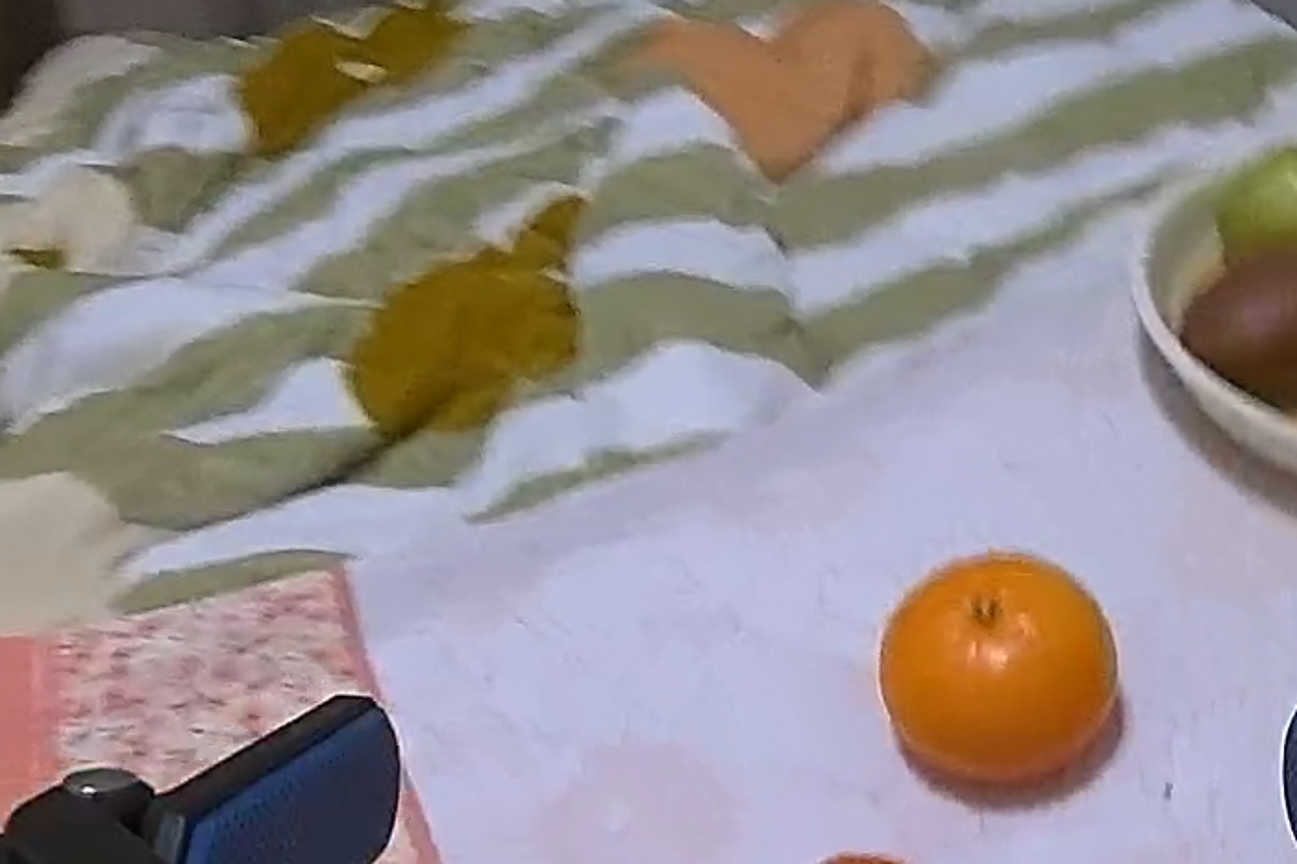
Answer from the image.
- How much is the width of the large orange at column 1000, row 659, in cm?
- 5.8 cm
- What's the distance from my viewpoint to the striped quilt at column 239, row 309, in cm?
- 84.2 cm
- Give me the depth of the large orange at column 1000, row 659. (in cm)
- 32.1 cm
